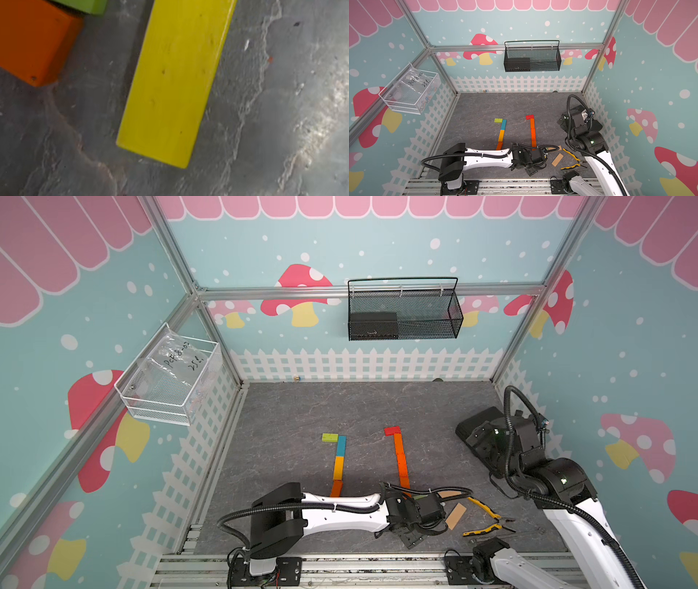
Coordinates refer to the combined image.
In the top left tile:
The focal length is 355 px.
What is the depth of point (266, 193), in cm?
14.8
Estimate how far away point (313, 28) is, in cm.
14.2
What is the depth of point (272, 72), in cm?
14.4
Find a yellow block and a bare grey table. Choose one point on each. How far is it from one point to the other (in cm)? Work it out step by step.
Yellow block: at (188, 33), depth: about 12.9 cm
Bare grey table: at (309, 39), depth: about 14.2 cm
Gap across the image: about 4.7 cm
Depth gap = 14.2 - 12.9 = 1.3 cm
Distance = sqrt(gap across the image^2 + depth gap^2) = sqrt(4.7^2 + 1.3^2) = 4.9 cm
